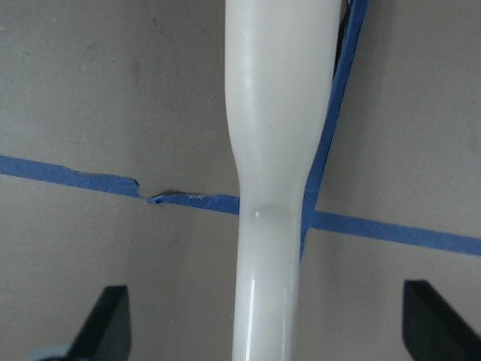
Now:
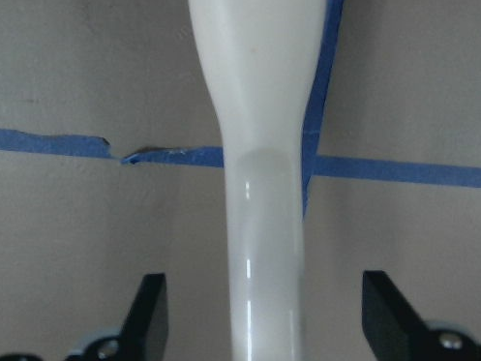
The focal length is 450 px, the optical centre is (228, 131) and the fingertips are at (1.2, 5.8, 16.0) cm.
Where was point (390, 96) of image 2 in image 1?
[380, 166]
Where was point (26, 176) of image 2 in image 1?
[64, 206]
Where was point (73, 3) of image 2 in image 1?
[126, 68]
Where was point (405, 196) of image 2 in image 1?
[389, 254]
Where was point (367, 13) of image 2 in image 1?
[364, 97]
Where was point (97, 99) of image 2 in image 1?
[134, 146]
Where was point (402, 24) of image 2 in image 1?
[391, 108]
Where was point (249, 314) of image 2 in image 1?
[248, 347]
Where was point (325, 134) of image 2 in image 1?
[323, 193]
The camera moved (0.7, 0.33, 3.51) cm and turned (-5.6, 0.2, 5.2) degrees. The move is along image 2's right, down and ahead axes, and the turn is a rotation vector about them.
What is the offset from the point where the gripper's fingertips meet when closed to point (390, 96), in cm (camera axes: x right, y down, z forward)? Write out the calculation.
In image 1: (380, 166)
Lens distortion: small
Without the rotation = (380, 166) rotated by (5.6, -0.2, -5.2) degrees = (379, 108)
Shift in y = 108 - 96 = 12 px
Pixels from centre = 108 - 131 = -23 px
Depth = (focal length · move down - pixels from centre · move ahead) / shift = (450 · 0.33 - (-23) · 3.51) / 12 = (148.5 - (-80.73)) / 12 = 229.23 / 12 = 19.1 cm
Right of the camera = (x - centre x) · depth / focal length = (390 - 228) · 19.1 / 450 = 6.9 cm
Down from the camera = (y - centre y) · depth / focal length = (96 - 131) · 19.1 / 450 = -1.5 cm
Offset = (right, down, depth) - fingertips = (6.9, -1.5, 19.1) - (1.2, 5.8, 16.0) = (5.7, -7.3, 3.1) cm
If I closed now, would that point be between the fingertips? no
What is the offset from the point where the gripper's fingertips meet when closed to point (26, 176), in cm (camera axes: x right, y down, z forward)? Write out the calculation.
In image 1: (64, 206)
Lens distortion: small
Without the rotation = (64, 206) rotated by (5.6, -0.2, -5.2) degrees = (70, 176)
Shift in x = 70 - 26 = 44 px
Pixels from centre = 70 - 228 = -158 px
Depth = (focal length · move right - pixels from centre · move ahead) / shift = (450 · 0.7 - (-158) · 3.51) / 44 = (315 - (-554.58)) / 44 = 869.58 / 44 = 19.8 cm
Right of the camera = (x - centre x) · depth / focal length = (26 - 228) · 19.8 / 450 = -8.9 cm
Down from the camera = (y - centre y) · depth / focal length = (176 - 131) · 19.8 / 450 = 2.0 cm
Offset = (right, down, depth) - fingertips = (-8.9, 2.0, 19.8) - (1.2, 5.8, 16.0) = (-10.1, -3.8, 3.8) cm
If I closed now, would that point be between the fingertips? no
